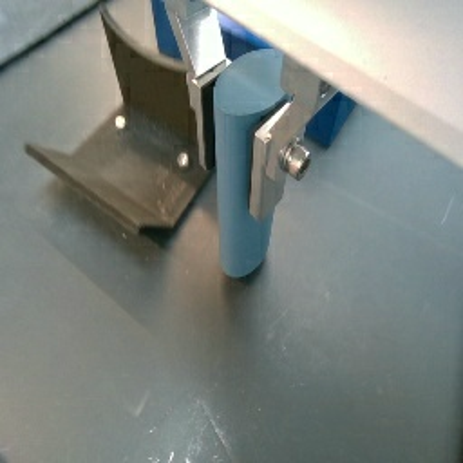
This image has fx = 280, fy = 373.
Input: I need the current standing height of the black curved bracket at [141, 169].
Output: about 5.8 cm
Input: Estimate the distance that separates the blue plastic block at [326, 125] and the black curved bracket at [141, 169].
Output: about 16.6 cm
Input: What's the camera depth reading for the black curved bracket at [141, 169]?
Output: about 24.7 cm
